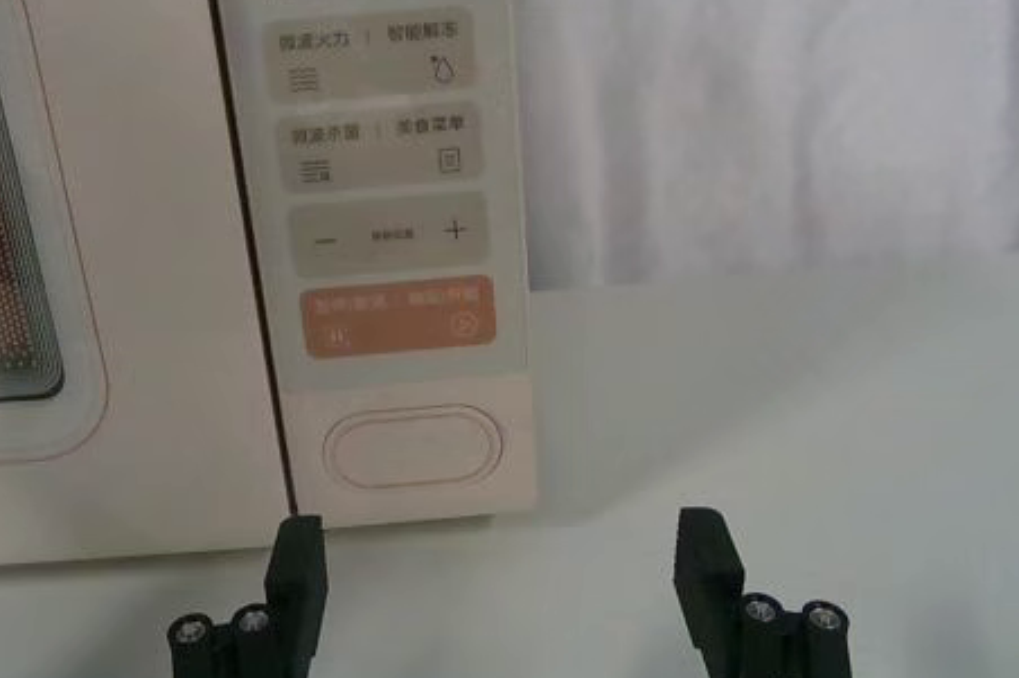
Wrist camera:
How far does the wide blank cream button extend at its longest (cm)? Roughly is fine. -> I make the wide blank cream button about 6 cm.
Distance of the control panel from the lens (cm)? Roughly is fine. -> Roughly 25 cm from the viewpoint.
